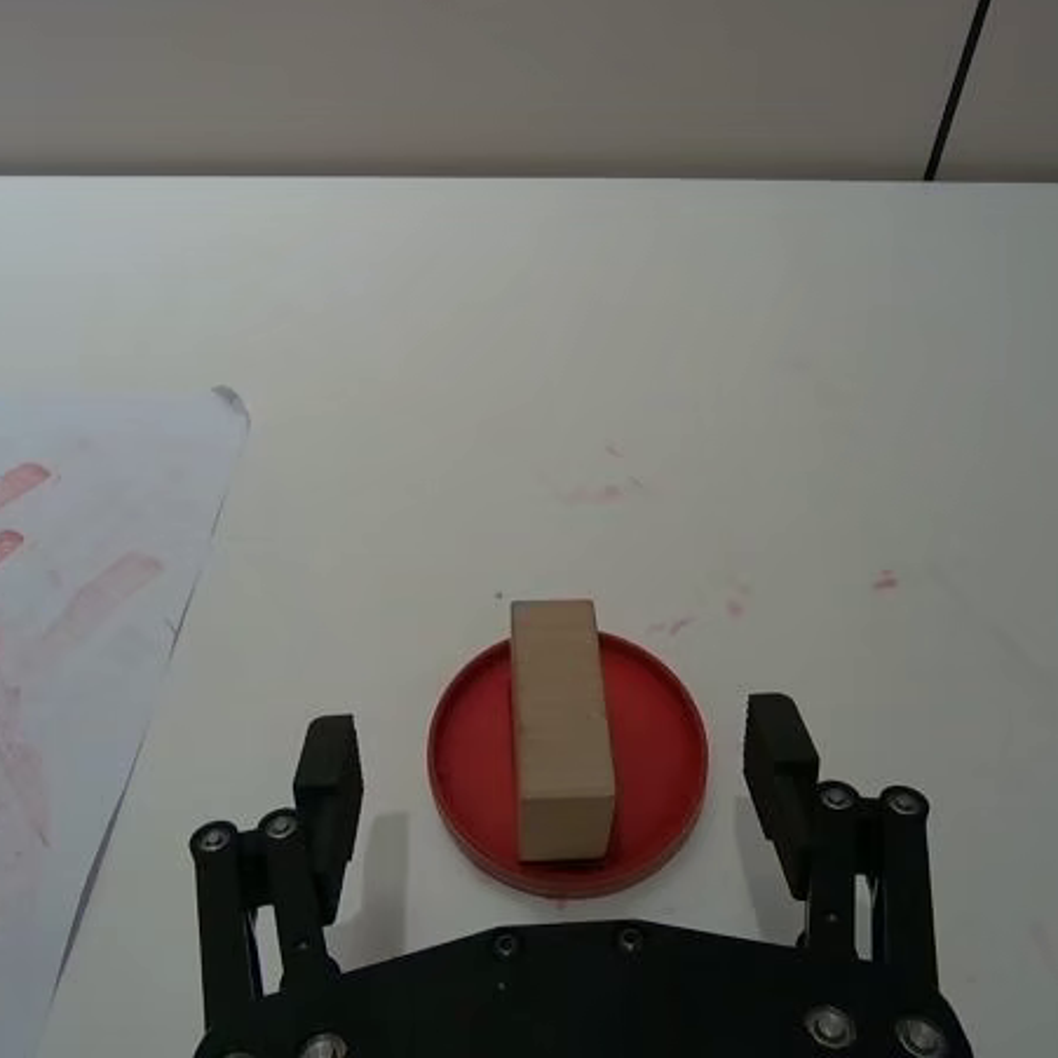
- How wide is the stamp, for grasping purposes? I need it in cm. Format: JSON
- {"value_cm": 1.9}
- Actual length of the stamp, please. I need it in cm. Format: JSON
- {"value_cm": 5.5}
